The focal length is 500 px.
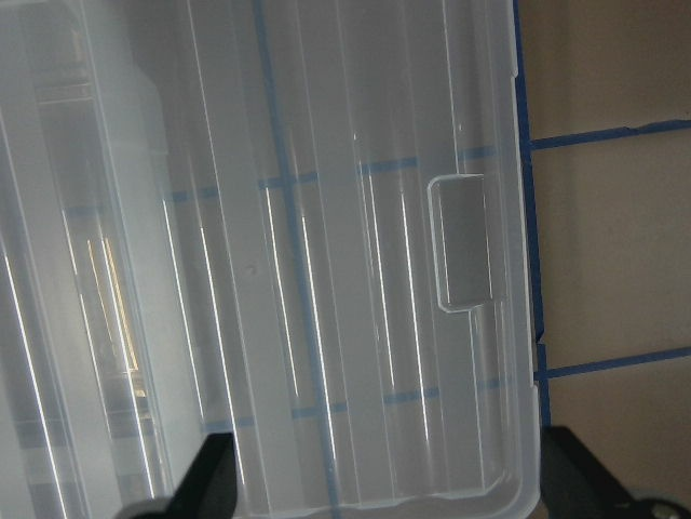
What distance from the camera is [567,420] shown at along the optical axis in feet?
1.80

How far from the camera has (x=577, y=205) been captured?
508 mm

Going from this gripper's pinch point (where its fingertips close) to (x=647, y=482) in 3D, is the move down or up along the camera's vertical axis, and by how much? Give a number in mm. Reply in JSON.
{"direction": "down", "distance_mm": 196}

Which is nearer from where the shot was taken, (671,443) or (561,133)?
(561,133)

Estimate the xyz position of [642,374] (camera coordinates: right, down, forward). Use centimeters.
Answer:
(32.1, 12.5, 54.4)

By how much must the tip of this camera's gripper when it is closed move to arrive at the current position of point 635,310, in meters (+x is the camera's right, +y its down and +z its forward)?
(0.293, -0.003, 0.370)

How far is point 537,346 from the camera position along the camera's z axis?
53.5 centimetres

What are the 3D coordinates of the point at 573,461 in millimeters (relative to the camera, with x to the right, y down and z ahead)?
(56, 50, 124)

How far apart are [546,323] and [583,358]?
0.06 metres

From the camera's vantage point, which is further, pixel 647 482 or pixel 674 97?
pixel 647 482

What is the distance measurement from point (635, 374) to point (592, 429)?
0.251ft

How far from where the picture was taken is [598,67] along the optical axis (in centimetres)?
48.5

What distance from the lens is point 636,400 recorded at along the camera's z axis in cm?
54.9

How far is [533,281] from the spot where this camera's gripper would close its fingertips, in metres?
0.41

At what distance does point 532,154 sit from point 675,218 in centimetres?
16.7

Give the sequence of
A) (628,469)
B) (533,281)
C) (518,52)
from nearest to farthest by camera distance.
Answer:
1. (518,52)
2. (533,281)
3. (628,469)

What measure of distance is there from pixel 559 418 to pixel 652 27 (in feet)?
1.34

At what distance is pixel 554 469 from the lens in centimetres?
13.5

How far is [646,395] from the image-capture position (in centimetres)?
54.9

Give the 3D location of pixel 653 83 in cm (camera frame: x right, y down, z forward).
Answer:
(30.0, -17.2, 49.0)

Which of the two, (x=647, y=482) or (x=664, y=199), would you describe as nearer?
(x=664, y=199)

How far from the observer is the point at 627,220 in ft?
1.68

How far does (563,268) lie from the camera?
20.41 inches

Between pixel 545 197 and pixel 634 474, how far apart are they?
1.100 feet

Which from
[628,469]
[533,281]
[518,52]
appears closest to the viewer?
[518,52]

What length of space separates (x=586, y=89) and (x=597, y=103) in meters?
0.02
